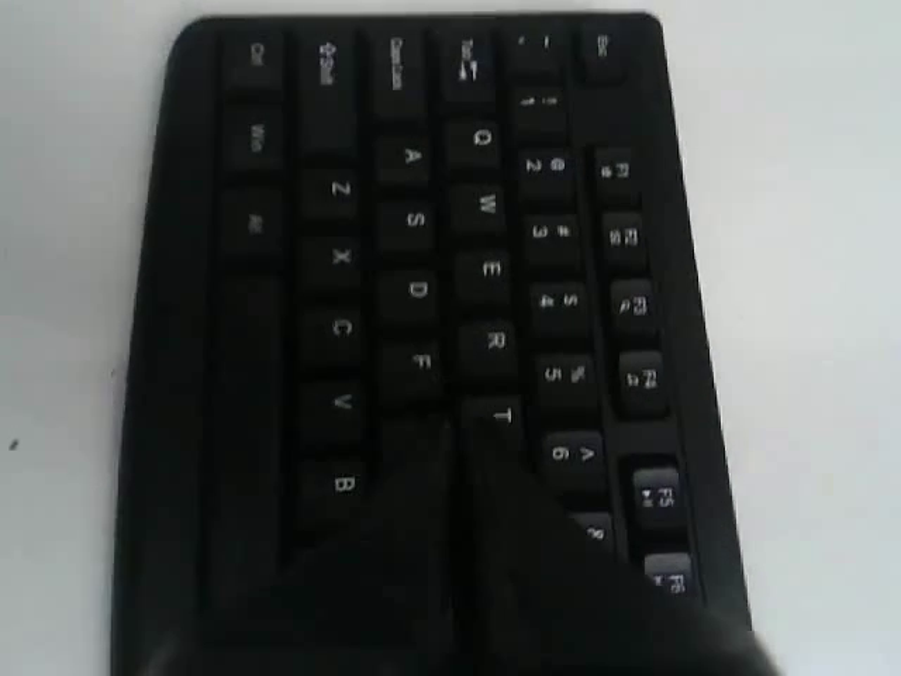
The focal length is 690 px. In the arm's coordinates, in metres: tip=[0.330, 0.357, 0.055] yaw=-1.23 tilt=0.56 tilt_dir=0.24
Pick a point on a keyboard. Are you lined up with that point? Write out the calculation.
Keyboard: at (417, 217)
Spot straight below the gripper: (440, 490)
Offset right in the picture ~ -0.007 m
Offset up in the picture ~ 0.067 m
Picture right, in the arm's axes = (cos(yaw), sin(yaw)) = (cos(-1.23), sin(-1.23)) = (0.334, -0.942)
Picture up, in the arm's axes = (-sin(yaw), cos(yaw)) = (0.942, 0.334)
Move = offset right * picture right + offset up * picture up = -0.007 * (0.334, -0.942) + 0.067 * (0.942, 0.334) = (0.061, 0.029) m
New position = tip + move = (0.330, 0.357) + (0.061, 0.029) = (0.391, 0.386) m
Distance to move = sqrt(0.061**2 + 0.029**2) = 0.068 m
Lined up (within 0.02 m)? 0.068 >= 0.02, so no
